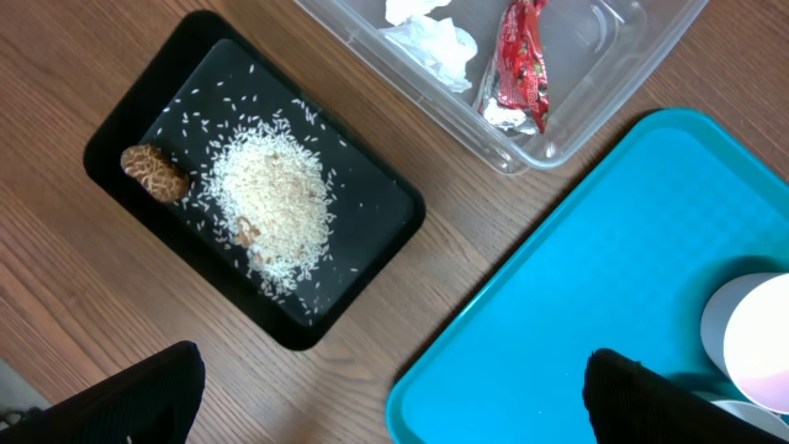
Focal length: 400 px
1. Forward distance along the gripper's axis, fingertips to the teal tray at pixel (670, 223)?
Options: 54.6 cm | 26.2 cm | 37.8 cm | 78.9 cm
26.2 cm
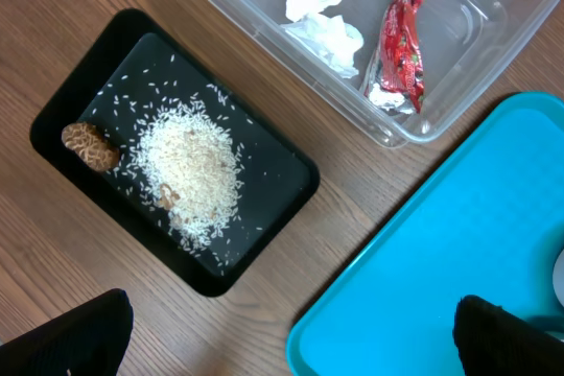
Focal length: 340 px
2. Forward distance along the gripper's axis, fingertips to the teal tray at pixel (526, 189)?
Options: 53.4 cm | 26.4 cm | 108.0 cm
26.4 cm
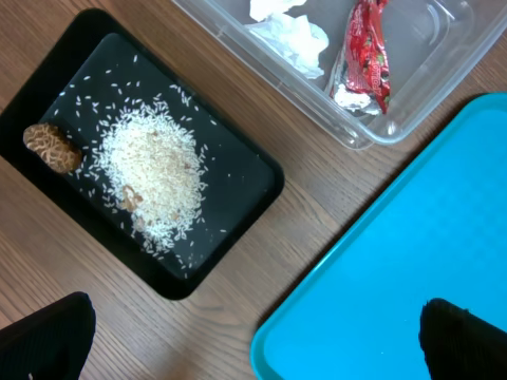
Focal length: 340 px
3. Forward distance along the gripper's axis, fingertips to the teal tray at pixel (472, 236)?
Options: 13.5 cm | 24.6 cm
24.6 cm
